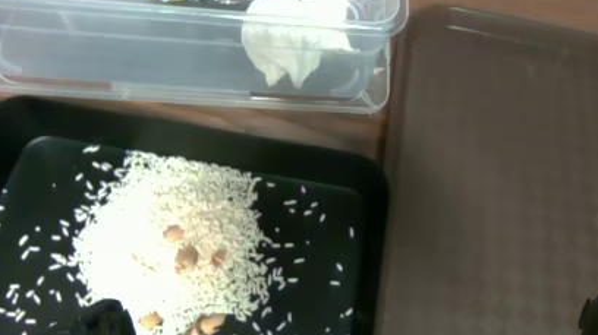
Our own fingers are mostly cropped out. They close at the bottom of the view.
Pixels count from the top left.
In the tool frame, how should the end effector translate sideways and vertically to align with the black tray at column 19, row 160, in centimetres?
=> 23.6 centimetres to the left, 7.8 centimetres down.
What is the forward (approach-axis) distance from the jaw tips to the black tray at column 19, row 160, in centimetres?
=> About 22.7 centimetres.
